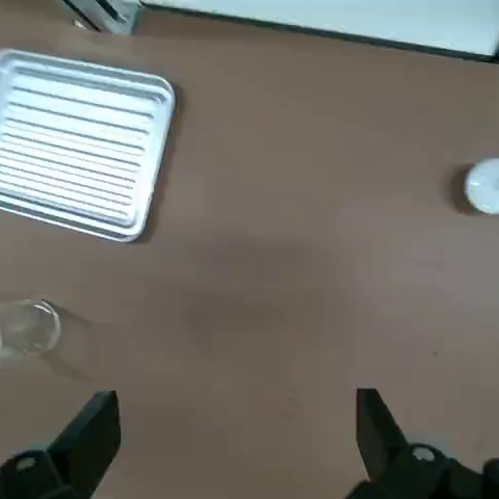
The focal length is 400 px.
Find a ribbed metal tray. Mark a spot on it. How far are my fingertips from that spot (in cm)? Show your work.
Where the fingertips would meet: at (241, 392), depth ≈ 15.6 cm
Ribbed metal tray: at (71, 132), depth ≈ 50.2 cm
Ahead = object depth − fingertip depth = 50.2 − 15.6 = 34.6 cm
Right of the fingertips ≈ -23.2 cm
Down from the fingertips ≈ -20.4 cm
Distance = √(ahead² + right² + down²) = √(34.6² + (-23.2)² + (-20.4)²) = 46.4 cm
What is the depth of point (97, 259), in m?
0.494
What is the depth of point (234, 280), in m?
0.461
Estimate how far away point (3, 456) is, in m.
0.515
